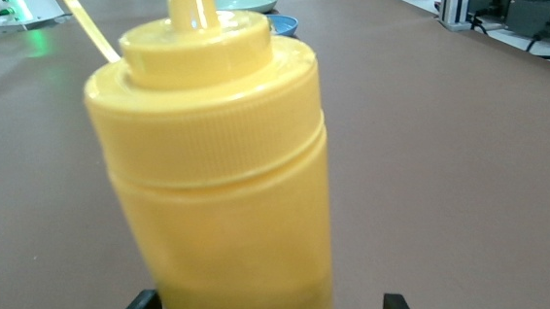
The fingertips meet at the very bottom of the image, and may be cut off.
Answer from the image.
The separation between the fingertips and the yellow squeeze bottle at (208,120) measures 10.9 cm.
